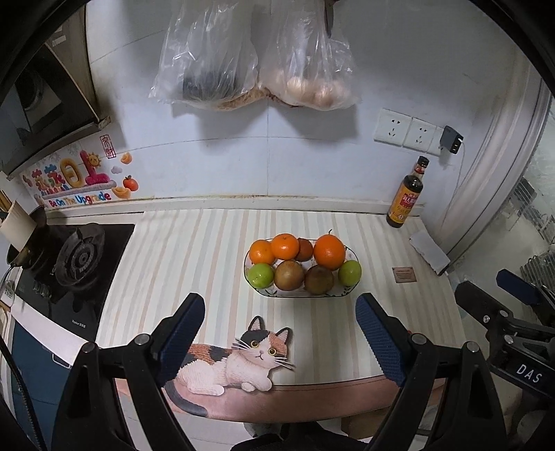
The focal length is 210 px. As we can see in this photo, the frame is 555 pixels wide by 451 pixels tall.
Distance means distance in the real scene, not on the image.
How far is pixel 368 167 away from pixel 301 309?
0.41 metres

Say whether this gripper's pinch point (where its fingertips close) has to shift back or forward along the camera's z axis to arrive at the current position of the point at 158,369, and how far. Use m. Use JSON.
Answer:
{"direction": "back", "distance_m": 0.070}

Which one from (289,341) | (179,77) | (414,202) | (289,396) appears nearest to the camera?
(179,77)

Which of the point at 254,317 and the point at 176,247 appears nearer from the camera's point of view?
the point at 254,317

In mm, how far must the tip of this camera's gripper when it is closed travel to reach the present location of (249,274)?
308

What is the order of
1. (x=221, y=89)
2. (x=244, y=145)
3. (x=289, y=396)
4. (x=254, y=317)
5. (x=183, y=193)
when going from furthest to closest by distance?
(x=183, y=193)
(x=244, y=145)
(x=254, y=317)
(x=289, y=396)
(x=221, y=89)

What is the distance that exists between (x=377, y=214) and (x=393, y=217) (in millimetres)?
63

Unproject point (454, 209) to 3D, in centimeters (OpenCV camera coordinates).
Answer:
(54.8, -8.2, 49.7)

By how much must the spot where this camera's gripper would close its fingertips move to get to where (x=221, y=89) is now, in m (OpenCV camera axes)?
(-0.096, -0.279, 0.154)

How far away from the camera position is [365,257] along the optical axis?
21.05 inches

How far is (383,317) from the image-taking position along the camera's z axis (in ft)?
0.28

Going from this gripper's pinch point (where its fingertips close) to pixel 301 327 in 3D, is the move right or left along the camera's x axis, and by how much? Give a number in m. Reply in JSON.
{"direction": "right", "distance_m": 0.046}

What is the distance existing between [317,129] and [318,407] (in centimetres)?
59.2

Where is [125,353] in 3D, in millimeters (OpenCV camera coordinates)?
(-61, 46, 58)

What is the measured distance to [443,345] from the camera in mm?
366

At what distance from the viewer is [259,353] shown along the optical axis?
37.8cm

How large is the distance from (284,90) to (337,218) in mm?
413

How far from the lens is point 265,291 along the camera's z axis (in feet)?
1.46

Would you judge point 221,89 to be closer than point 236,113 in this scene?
Yes

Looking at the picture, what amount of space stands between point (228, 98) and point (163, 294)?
0.45 m

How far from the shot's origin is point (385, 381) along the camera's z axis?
33.1cm

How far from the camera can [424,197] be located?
59.4cm

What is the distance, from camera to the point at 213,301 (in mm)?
445

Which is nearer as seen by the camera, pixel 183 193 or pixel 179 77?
pixel 179 77

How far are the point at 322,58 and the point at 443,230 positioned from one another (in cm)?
62.8

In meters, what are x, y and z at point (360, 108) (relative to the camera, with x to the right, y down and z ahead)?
(0.184, -0.288, 0.394)

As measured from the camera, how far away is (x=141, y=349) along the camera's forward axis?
6.3 cm
